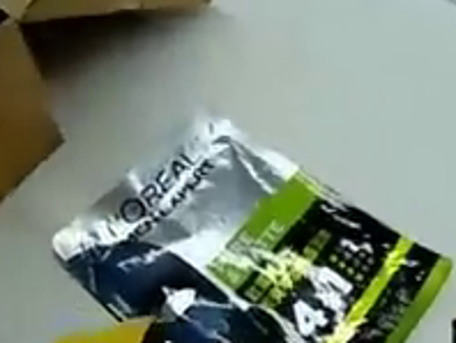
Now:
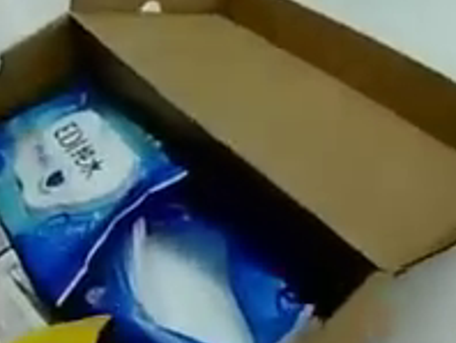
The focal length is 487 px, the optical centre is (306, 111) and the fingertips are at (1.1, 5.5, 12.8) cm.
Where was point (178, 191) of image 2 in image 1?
out of view
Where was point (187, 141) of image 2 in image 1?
out of view
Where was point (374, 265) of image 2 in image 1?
[7, 16]
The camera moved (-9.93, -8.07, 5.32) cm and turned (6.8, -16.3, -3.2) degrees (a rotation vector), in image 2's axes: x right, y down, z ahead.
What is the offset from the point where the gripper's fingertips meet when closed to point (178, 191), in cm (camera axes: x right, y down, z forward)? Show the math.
Same point in image 1: out of view, so can't triangulate
Estimated depth ≈ 24.1 cm
Right of the camera ≈ -6.6 cm
Down from the camera ≈ 4.1 cm
From the fingertips = (right, down, depth) − fingertips = (-6.6, 4.1, 24.1) − (1.1, 5.5, 12.8) = (-7.7, -1.4, 11.3) cm
Would closing now pinch that exact spot? no
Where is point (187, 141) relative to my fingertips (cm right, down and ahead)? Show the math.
Same point in image 1: out of view, so can't triangulate
Estimated depth ≈ 24.6 cm
Right of the camera = (x − centre x) × depth ÷ focal length = (187 − 306) × 24.6 ÷ 487 = -6.0 cm
Down from the camera = (y − centre y) × depth ÷ focal length = (141 − 111) × 24.6 ÷ 487 = 1.5 cm
From the fingertips = (right, down, depth) − fingertips = (-6.0, 1.5, 24.6) − (1.1, 5.5, 12.8) = (-7.1, -4.0, 11.8) cm
Would closing now pinch that exact spot? no
